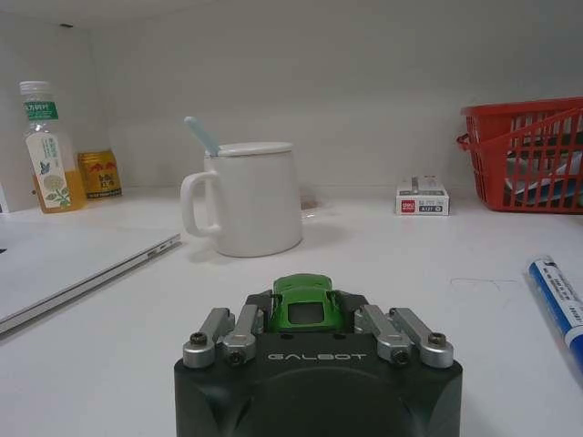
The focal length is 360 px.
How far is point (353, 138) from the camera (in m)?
0.59
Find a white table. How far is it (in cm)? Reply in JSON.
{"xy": [428, 291], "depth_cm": 23.6}
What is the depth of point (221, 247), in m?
0.32
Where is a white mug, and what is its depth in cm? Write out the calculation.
Pixel: (247, 198)
Opposite edges: (182, 206), (298, 195)
Size in pixels = sqrt((298 - 182)^2 + (206 - 195)^2) = 117 px
Actual size: about 10.4 cm
Distance from the camera = focal length * actual size / size in pixels = 360 * 10.4 / 117 = 32.0 cm
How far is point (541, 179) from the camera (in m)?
0.36
